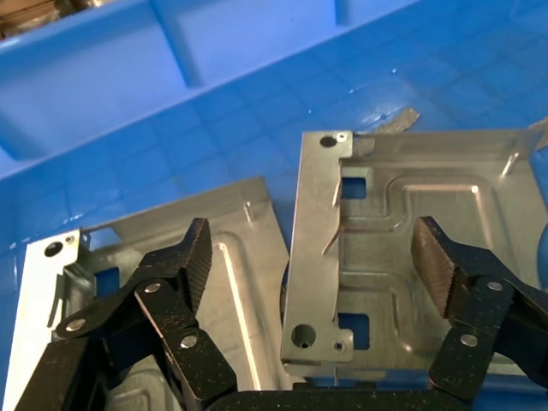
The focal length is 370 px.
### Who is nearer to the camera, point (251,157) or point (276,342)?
point (276,342)

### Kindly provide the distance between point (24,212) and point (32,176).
36 millimetres

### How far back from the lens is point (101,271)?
218 millimetres

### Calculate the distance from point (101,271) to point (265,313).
100 millimetres

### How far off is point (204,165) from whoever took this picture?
266 millimetres

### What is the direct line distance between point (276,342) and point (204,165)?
137 millimetres

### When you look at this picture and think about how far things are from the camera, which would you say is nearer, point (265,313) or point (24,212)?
point (265,313)

